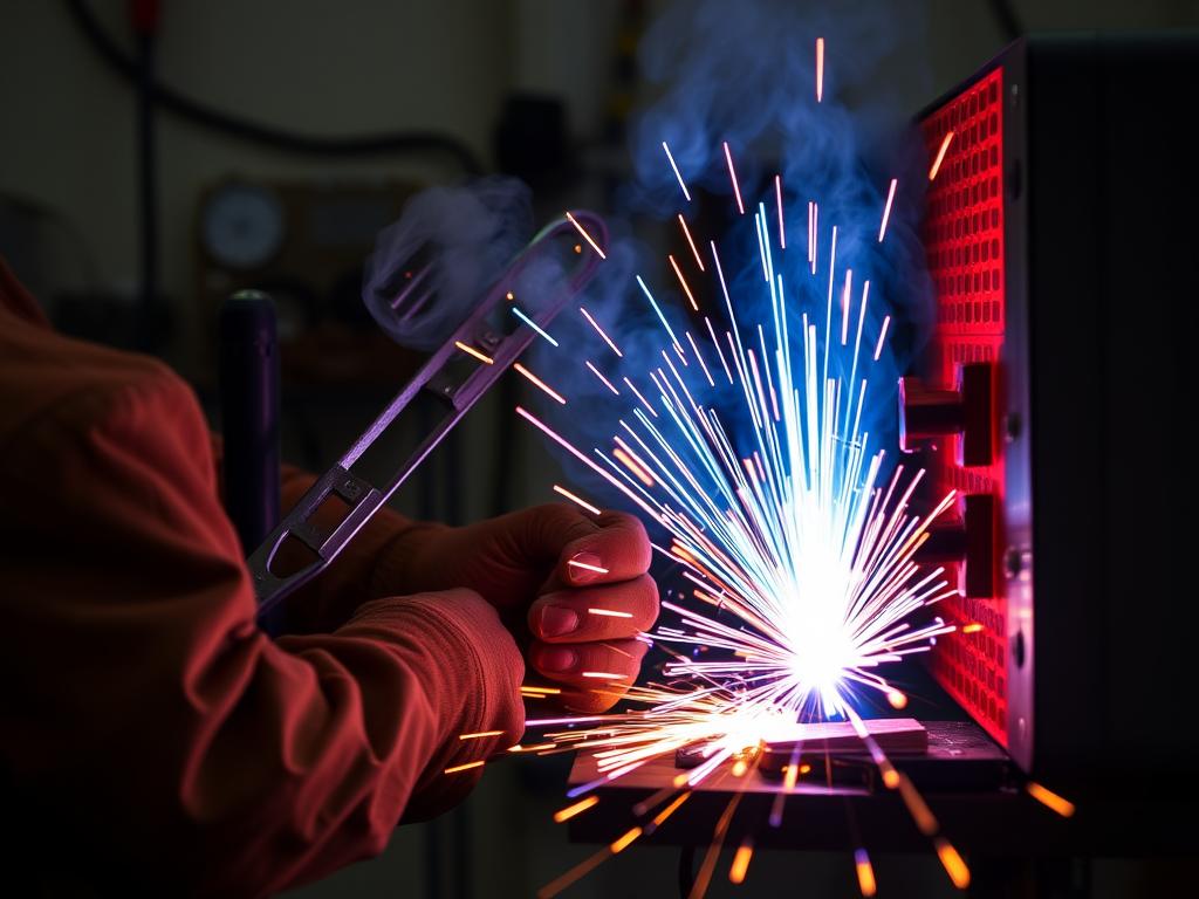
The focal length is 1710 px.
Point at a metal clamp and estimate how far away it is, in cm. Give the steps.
Location: (442, 389)
Edge pixels: (258, 611), (600, 219)
Span in the image = √((600 − 258)² + (611 − 219)²) = 520 px
Actual span ≈ 31.5 cm
Depth = focal length × actual span ÷ span in the image = 1710 × 31.5 ÷ 520 = 103.6 cm
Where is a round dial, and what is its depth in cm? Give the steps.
Location: (242, 226)
Edge pixels: (237, 267), (247, 184)
Span in the image = √((247 − 237)² + (267 − 184)²) = 84 px
Actual span ≈ 10.8 cm
Depth = focal length × actual span ÷ span in the image = 1710 × 10.8 ÷ 84 = 219.9 cm
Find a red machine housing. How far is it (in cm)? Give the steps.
Location: (958, 349)
Edge pixels: (967, 90), (1006, 747)
Span in the image = √((1006 − 967)² + (747 − 90)²) = 658 px
Actual span ≈ 37.6 cm
Depth = focal length × actual span ÷ span in the image = 1710 × 37.6 ÷ 658 = 97.7 cm
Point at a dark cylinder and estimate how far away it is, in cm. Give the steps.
Location: (251, 414)
Edge pixels: (246, 290), (253, 549)
Span in the image = √((253 − 246)² + (549 − 290)²) = 259 px
Actual span ≈ 17.3 cm
Depth = focal length × actual span ÷ span in the image = 1710 × 17.3 ÷ 259 = 114.2 cm
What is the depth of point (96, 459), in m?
0.820
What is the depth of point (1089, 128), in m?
0.880
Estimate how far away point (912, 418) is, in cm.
95.6
